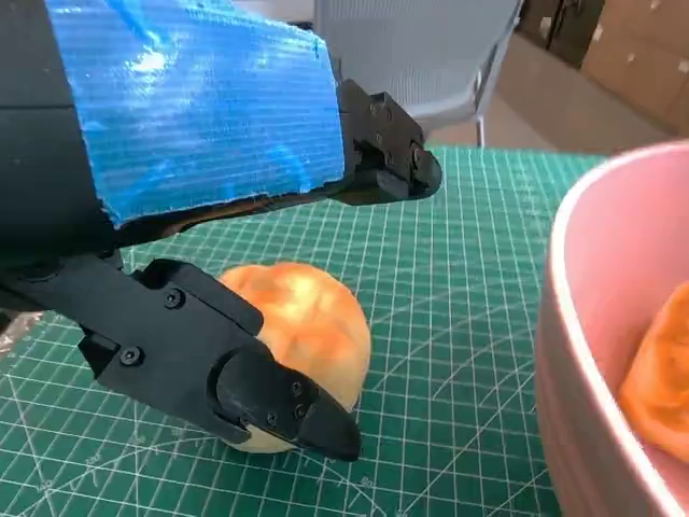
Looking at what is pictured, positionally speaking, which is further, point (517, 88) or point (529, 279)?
point (517, 88)

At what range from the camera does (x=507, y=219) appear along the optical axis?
0.27 metres

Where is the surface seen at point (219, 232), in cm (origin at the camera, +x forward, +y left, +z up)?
(26.0, 7.6, 1.8)

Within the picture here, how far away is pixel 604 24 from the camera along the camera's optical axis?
2170 millimetres

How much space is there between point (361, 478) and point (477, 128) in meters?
1.10

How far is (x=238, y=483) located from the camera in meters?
0.15

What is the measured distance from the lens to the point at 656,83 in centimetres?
191.0

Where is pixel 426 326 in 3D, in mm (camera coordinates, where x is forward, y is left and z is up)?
(207, -41, -32)

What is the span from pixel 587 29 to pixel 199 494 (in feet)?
9.48

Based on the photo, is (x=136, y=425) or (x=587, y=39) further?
(x=587, y=39)

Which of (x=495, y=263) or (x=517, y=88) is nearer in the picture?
(x=495, y=263)

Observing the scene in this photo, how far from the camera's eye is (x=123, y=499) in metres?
0.15

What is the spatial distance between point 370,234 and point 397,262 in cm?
2.9

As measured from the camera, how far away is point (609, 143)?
182.4cm

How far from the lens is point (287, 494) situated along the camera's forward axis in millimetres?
150

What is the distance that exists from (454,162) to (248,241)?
17.3 centimetres

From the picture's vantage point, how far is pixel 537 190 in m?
0.30

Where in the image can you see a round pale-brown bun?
[308,332]
